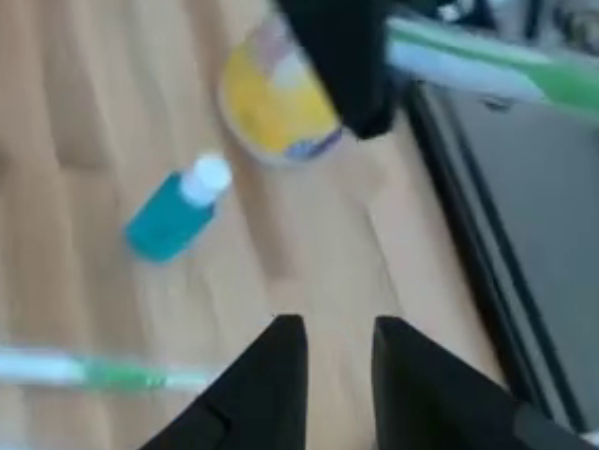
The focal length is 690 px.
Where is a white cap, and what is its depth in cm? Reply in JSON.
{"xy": [205, 180], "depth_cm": 38.2}
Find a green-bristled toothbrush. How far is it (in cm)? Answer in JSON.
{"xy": [13, 364], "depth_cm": 36.5}
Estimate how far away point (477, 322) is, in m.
0.605
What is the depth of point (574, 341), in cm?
221.9
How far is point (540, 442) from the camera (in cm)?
6.6
